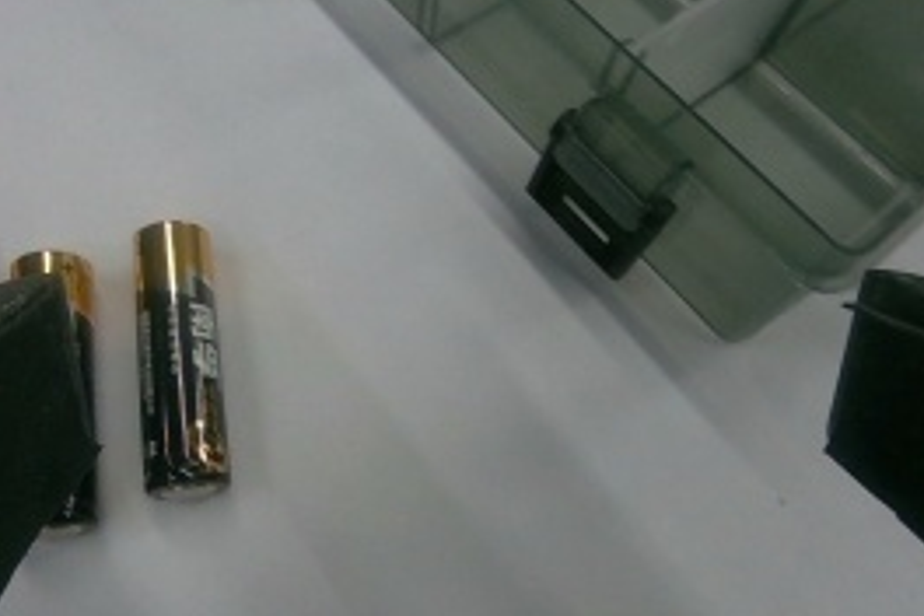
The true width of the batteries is 13 mm.
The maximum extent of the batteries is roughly 48 mm.
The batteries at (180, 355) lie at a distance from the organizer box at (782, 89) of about 148 mm.
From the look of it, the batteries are 129 mm from the camera.
